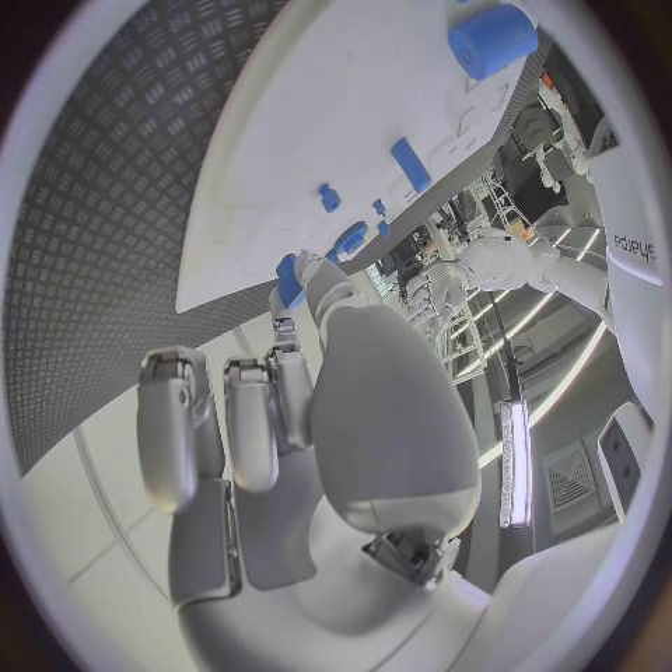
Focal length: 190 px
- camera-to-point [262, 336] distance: 40.2 inches.
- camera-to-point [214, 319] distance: 10.0 inches.
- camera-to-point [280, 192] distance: 4.6 inches.
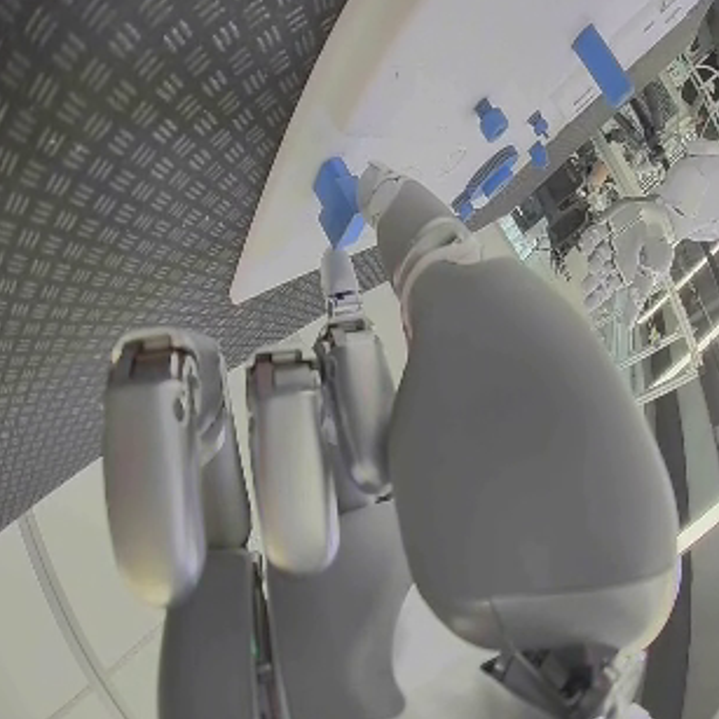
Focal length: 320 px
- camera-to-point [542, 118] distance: 8.2 inches.
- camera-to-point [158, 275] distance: 5.1 inches.
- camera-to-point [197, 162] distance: 3.7 inches.
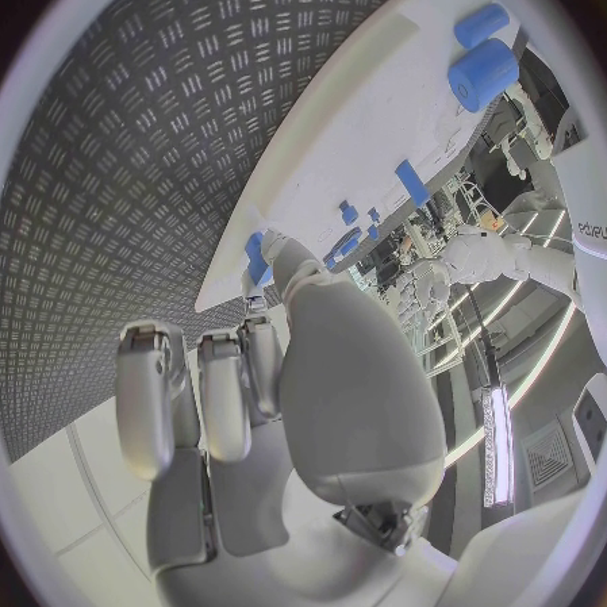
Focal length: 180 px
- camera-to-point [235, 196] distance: 3.9 inches.
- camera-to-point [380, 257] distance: 76.2 inches.
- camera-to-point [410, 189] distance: 5.5 inches.
